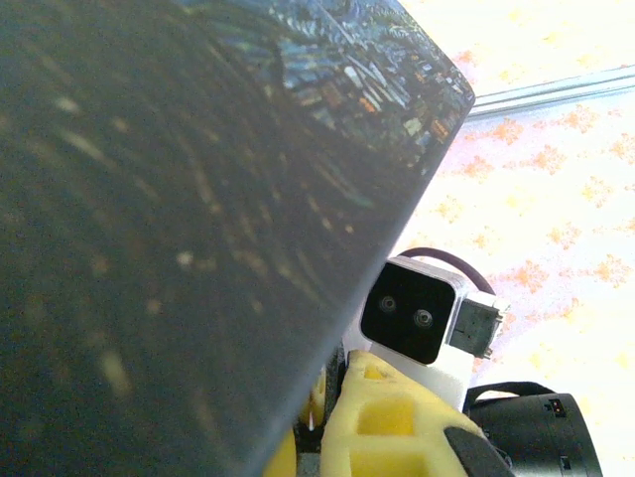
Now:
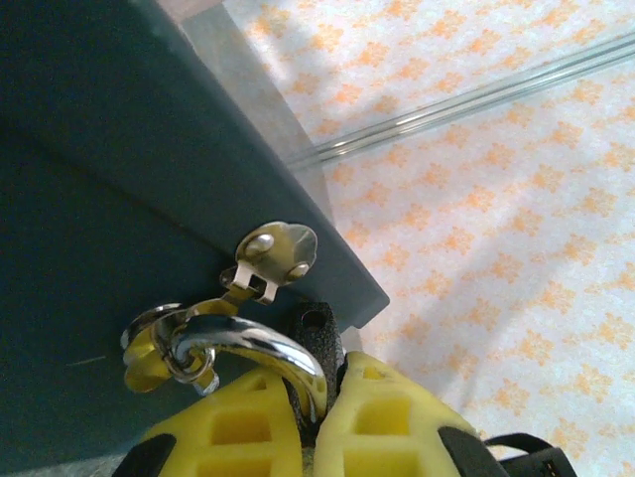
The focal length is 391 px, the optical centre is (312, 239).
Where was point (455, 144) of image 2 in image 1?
[505, 140]
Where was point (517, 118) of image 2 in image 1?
[578, 122]
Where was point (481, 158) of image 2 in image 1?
[530, 159]
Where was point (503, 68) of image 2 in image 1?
[575, 65]
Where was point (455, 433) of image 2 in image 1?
on the gripper
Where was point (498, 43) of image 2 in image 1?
[576, 37]
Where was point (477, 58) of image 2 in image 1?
[549, 51]
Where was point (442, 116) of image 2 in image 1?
[496, 108]
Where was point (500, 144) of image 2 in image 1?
[553, 147]
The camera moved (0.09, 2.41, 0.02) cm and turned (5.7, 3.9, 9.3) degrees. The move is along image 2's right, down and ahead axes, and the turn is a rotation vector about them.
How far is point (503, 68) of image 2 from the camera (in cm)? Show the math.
Same point in image 1: (575, 65)
Lens distortion: small
With the camera's turn undone = (575, 65) rotated by (-5.7, -3.9, -9.3) degrees = (503, 81)
Shift in y = 81 − 68 = 13 px
Pixels from centre = 81 − 239 = -158 px
Depth = (focal length × move down − pixels from centre × move ahead) / shift = (391 × 2.41 − (-158) × 0.02) / 13 = (942.31 − (-3.16)) / 13 = 945.47 / 13 = 72.7 cm
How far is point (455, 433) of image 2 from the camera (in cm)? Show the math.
Same point in image 1: it moves with the camera, so can't triangulate
Estimated depth ≈ 6.1 cm
